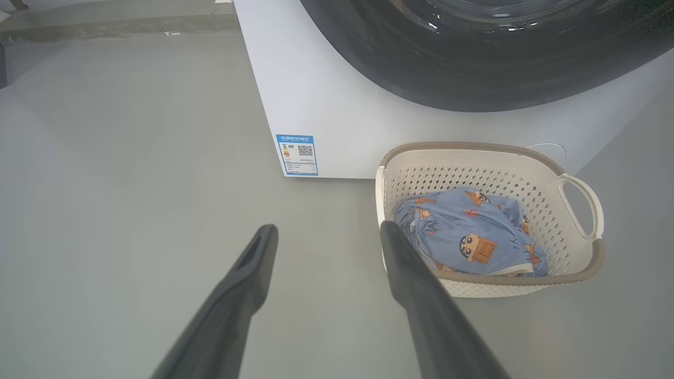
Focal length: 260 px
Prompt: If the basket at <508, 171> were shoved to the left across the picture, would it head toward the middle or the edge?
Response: The middle.

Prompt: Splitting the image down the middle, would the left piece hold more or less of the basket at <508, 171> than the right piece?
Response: Less.

